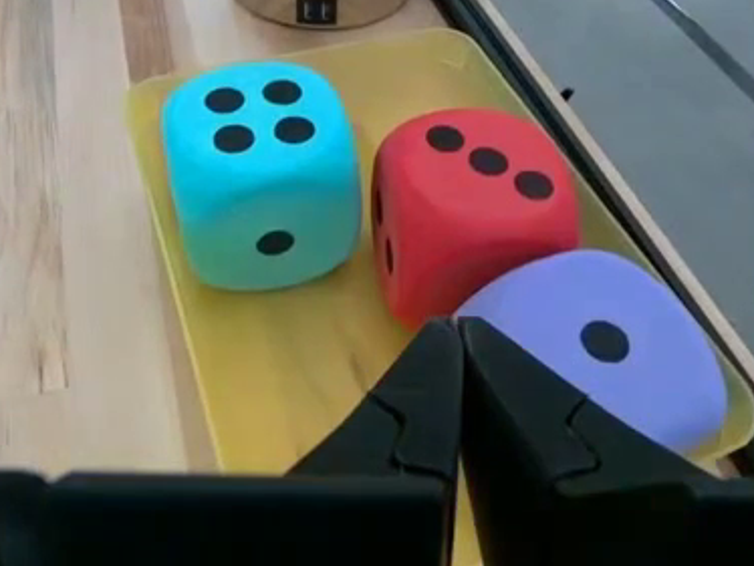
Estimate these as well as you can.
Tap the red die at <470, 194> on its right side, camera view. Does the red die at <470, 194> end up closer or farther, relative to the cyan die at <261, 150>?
closer
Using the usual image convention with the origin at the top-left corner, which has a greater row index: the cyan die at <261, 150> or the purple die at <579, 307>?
the purple die
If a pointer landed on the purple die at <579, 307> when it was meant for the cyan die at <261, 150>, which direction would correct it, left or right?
left
